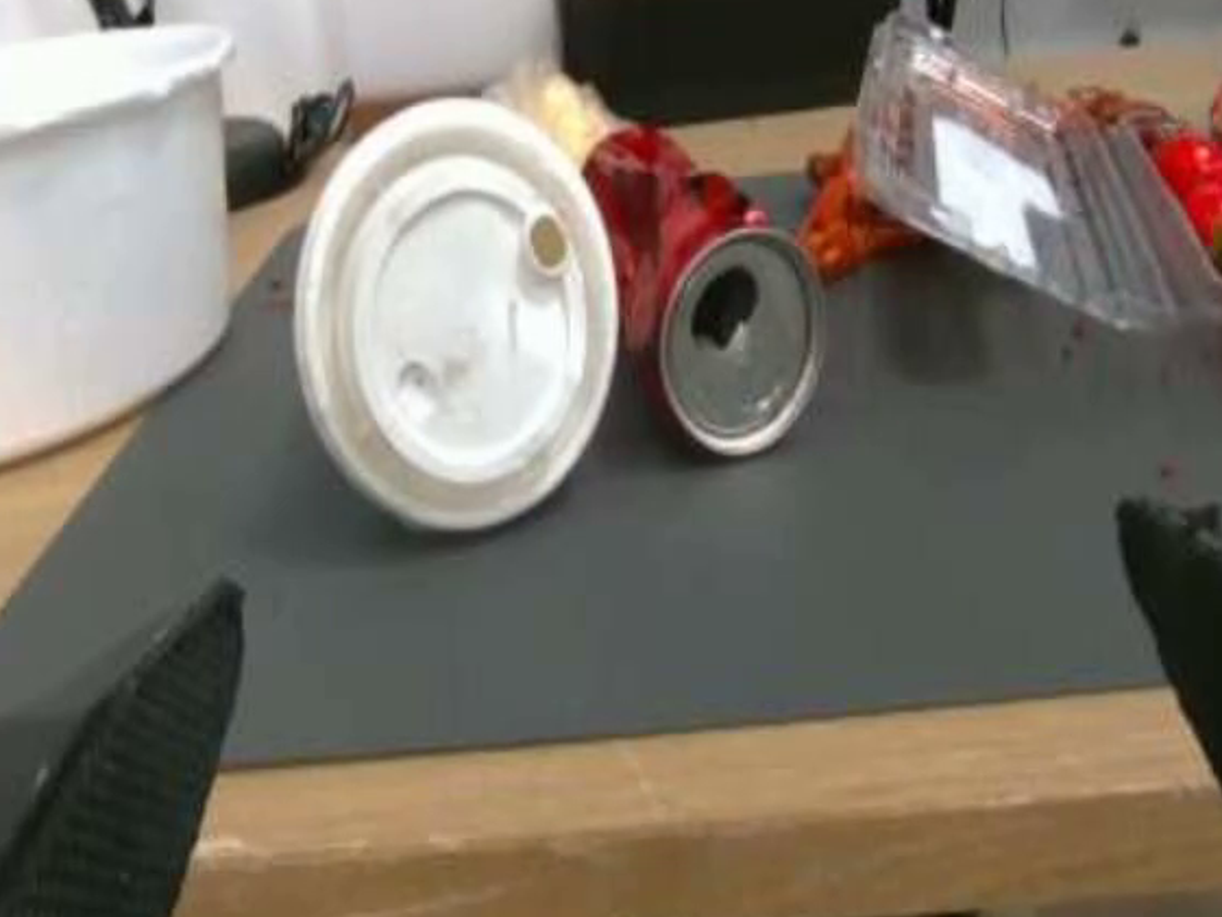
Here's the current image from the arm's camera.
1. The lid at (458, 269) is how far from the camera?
11 inches.
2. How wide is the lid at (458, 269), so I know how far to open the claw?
3 inches.
